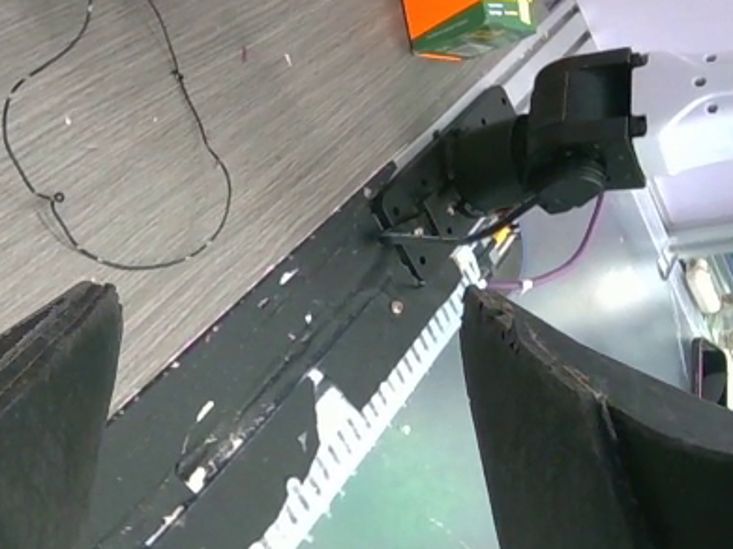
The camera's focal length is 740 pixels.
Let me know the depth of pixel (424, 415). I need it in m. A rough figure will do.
0.50 meters

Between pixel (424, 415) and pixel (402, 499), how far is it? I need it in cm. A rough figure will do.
6 centimeters

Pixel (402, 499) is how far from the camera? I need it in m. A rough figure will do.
0.48 meters

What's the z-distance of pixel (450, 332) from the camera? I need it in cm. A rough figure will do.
53 centimeters

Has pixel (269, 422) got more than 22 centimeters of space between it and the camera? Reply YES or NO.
YES

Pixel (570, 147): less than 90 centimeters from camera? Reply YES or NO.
YES

